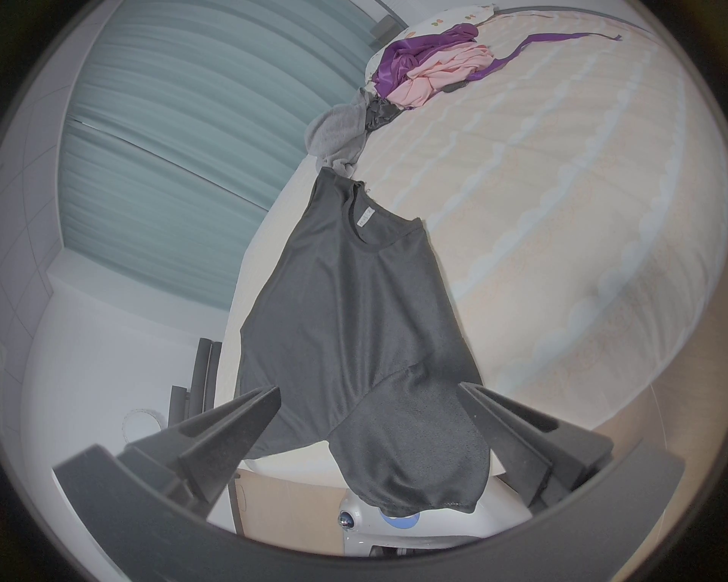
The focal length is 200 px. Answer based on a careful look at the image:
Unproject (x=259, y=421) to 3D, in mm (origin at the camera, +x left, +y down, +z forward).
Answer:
(46, 58, 71)

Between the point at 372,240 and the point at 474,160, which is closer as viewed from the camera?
the point at 474,160

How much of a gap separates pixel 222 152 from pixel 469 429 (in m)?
1.886

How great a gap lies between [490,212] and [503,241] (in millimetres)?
34

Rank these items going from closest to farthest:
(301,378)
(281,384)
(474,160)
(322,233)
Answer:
(474,160) < (301,378) < (281,384) < (322,233)

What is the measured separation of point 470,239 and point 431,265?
4.2cm

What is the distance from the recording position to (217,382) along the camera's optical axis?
0.815 m

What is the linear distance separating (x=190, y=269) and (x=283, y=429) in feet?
7.826

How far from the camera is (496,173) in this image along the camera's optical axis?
0.151 m

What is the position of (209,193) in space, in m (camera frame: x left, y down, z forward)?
(1.297, -0.818, 1.287)

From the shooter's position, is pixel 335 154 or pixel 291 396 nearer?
pixel 291 396

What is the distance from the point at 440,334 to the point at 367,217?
19.9cm

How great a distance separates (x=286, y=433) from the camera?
0.248m

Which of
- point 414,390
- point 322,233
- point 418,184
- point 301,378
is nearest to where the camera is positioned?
point 414,390

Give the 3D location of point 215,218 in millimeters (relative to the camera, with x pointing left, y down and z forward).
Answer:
(1348, -655, 1466)

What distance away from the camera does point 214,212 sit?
1.421m

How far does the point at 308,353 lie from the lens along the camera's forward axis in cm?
27.0

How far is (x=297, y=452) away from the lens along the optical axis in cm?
21.7

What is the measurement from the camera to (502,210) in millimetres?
140

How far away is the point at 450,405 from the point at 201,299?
2917mm

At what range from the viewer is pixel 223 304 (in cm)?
229.4

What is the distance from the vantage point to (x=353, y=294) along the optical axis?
0.785 ft

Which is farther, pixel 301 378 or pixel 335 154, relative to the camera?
pixel 335 154
